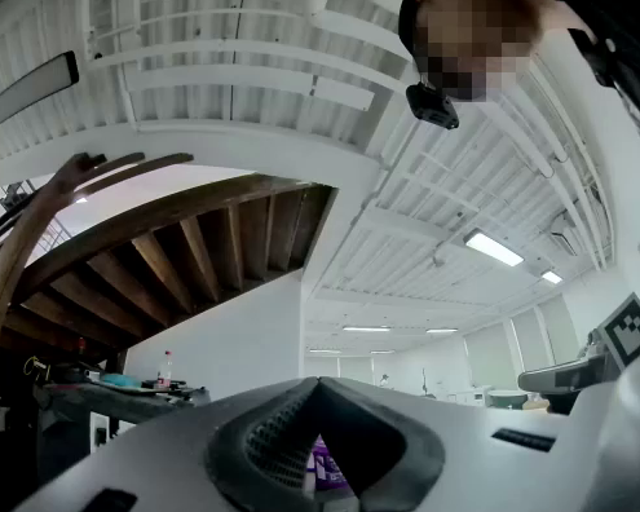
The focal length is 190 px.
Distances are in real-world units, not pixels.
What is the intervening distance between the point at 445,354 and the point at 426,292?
348.0 centimetres

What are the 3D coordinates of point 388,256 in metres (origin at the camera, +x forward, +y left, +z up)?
(2.395, -0.861, 0.003)

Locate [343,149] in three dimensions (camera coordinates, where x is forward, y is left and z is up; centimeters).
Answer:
(108.2, -13.4, 62.3)

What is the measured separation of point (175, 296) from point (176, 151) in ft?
3.418

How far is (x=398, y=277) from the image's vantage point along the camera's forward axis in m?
2.802

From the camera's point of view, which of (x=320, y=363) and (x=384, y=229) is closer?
(x=384, y=229)

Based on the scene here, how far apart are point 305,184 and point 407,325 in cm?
479.9

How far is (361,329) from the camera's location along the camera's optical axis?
410.7cm

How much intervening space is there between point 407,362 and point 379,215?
623.2 centimetres

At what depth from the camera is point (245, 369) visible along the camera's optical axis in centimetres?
158.5

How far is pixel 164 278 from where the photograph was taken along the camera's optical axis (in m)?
1.114

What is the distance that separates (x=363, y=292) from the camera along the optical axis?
10.600 feet

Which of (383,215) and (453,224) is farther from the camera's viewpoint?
(453,224)

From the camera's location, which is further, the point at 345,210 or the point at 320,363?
the point at 320,363

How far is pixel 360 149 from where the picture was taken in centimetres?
118.5

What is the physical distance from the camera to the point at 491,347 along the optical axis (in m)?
4.042

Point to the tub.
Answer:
(325, 464)

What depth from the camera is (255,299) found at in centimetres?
198.3
